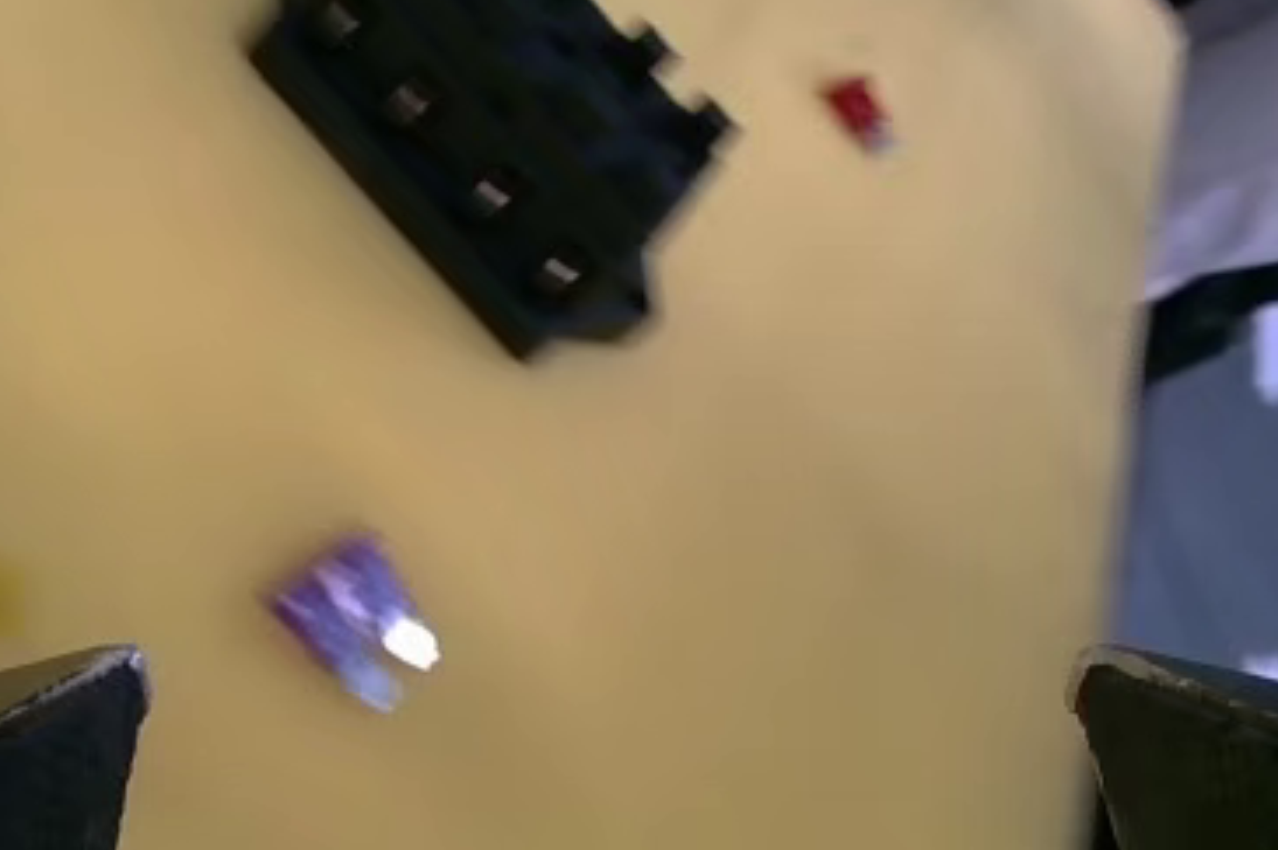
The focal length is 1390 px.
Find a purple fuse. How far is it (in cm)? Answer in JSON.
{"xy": [358, 617], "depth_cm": 18.2}
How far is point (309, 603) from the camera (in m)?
0.18
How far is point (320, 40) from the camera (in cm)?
20.6
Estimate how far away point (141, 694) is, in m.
0.10
